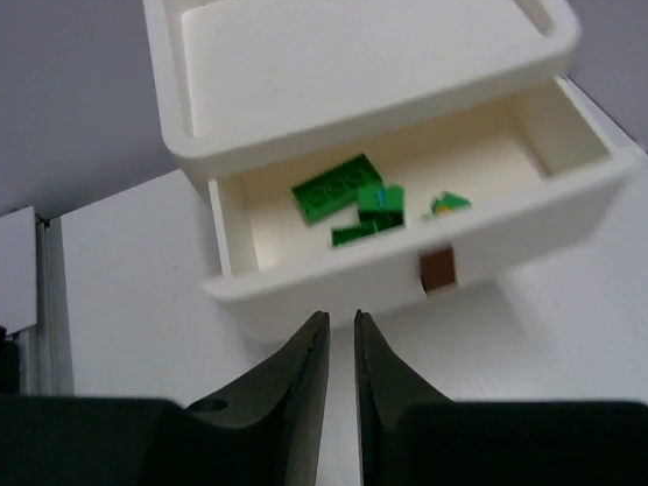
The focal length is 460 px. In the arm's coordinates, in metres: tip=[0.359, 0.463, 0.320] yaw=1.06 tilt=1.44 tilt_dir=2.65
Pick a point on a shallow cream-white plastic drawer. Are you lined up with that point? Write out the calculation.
Shallow cream-white plastic drawer: pixel (520, 138)
Where the gripper would land if lowered straight down: (386, 469)
Offset right in the image ≈ 0.116 m
Offset up in the image ≈ 0.212 m
Image right, in the arm's axes = (cos(yaw), sin(yaw)) = (cos(1.06), sin(1.06)) = (0.489, 0.872)
Image up, in the arm's axes = (-sin(yaw), cos(yaw)) = (-0.872, 0.489)
Move = offset right · image right + offset up · image up = 0.116 · (0.489, 0.872) + 0.212 · (-0.872, 0.489) = (-0.128, 0.205) m
New position = tip + move = (0.359, 0.463) + (-0.128, 0.205) = (0.231, 0.668) m
Distance to move = √((-0.128)² + 0.205²) = 0.242 m
Lined up (within 0.02 m)? 0.242 ≥ 0.02, so no
